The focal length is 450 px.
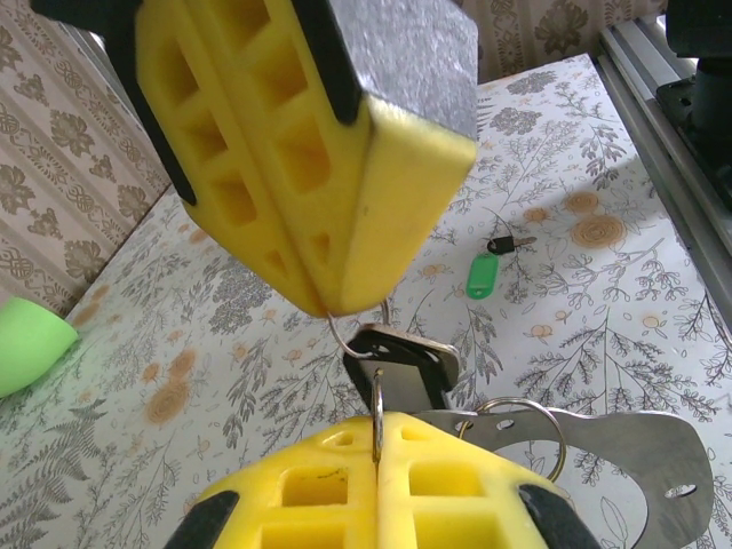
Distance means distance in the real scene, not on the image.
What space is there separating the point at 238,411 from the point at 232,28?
342mm

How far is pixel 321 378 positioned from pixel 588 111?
0.40 m

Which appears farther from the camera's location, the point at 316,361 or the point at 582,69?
the point at 582,69

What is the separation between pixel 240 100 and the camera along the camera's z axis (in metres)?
0.07

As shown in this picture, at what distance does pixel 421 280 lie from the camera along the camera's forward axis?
391 millimetres

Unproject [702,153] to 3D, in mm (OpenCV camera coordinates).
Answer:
(273, -100, 361)

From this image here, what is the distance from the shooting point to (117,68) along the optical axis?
8.8 centimetres

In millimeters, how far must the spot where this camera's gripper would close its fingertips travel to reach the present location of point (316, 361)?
284

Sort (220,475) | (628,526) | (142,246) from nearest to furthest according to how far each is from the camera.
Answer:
(628,526) < (220,475) < (142,246)

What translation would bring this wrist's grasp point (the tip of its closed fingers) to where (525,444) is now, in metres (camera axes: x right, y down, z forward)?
(0.090, 0.066, 0.168)

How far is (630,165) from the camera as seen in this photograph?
0.40m

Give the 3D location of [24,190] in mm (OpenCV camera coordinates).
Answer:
(-465, -114, 594)

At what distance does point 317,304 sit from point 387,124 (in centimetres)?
3.5

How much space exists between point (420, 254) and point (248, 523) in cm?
36.9

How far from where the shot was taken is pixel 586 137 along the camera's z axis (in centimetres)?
44.6

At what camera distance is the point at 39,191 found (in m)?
0.61

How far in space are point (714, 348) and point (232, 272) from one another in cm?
44.7

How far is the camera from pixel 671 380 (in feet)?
0.84

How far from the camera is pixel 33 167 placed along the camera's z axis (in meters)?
0.61

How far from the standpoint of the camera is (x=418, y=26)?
0.07 metres

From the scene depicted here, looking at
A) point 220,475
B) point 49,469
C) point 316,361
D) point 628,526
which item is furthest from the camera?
point 49,469

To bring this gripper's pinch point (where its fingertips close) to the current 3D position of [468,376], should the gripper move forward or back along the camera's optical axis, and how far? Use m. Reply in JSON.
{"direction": "forward", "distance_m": 0.214}

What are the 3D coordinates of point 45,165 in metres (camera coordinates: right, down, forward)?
(-0.459, -0.155, 0.623)

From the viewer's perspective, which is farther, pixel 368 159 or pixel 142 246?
pixel 142 246

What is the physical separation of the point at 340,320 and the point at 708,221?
295mm

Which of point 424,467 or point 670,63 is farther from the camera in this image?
point 670,63

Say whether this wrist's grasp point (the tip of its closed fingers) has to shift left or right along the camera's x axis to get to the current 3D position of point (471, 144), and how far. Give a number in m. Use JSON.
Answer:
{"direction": "right", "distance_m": 0.017}
